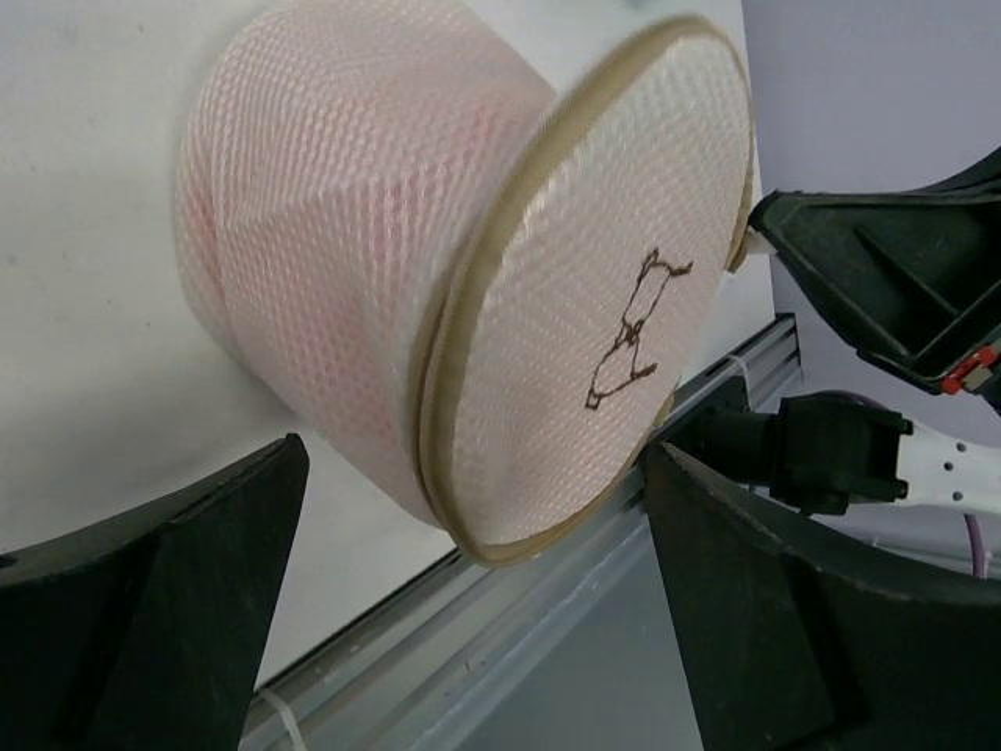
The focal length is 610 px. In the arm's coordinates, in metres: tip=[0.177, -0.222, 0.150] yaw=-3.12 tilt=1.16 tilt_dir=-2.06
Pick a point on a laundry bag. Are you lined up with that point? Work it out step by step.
Laundry bag: at (463, 262)
Spot straight below the gripper: (473, 452)
Gap right in the picture ≈ -0.021 m
Gap up in the picture ≈ 0.040 m
Picture right, in the arm's axes = (cos(yaw), sin(yaw)) = (cos(-3.12), sin(-3.12)) = (-1.000, -0.022)
Picture up, in the arm's axes = (-sin(yaw), cos(yaw)) = (0.022, -1.000)
Move = gap right * picture right + gap up * picture up = -0.021 * (-1.000, -0.022) + 0.040 * (0.022, -1.000) = (0.022, -0.040) m
Goal = tip + move = (0.177, -0.222) + (0.022, -0.040) = (0.199, -0.262) m
Length of the move = sqrt(0.022^2 + (-0.040)^2) = 0.046 m
Lined up (within 0.02 m)? 0.046 >= 0.02, so no
